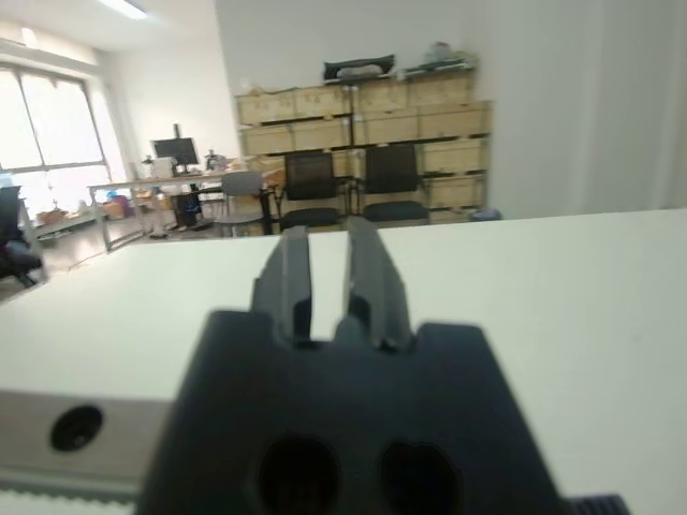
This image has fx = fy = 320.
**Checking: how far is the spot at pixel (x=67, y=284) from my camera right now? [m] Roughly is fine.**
0.5

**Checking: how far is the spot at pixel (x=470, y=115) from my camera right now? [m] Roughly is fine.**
2.5

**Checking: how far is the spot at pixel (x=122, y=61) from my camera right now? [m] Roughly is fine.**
3.6

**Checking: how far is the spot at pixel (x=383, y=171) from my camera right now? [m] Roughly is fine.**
2.5

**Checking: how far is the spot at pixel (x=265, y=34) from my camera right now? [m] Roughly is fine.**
2.7

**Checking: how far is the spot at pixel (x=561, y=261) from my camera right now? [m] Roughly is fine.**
0.4

